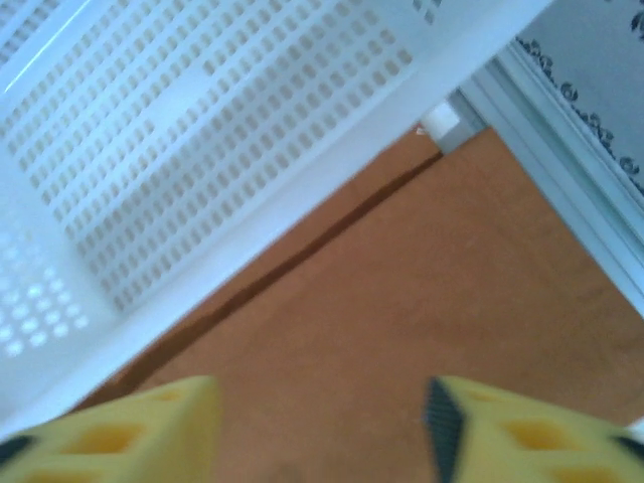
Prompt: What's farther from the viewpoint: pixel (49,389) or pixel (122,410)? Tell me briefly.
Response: Pixel (49,389) lies farther out.

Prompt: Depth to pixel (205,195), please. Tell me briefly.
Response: 26cm from the camera.

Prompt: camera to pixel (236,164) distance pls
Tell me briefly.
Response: Approximately 25cm.

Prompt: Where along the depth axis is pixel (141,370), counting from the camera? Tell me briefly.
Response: 28cm, roughly.

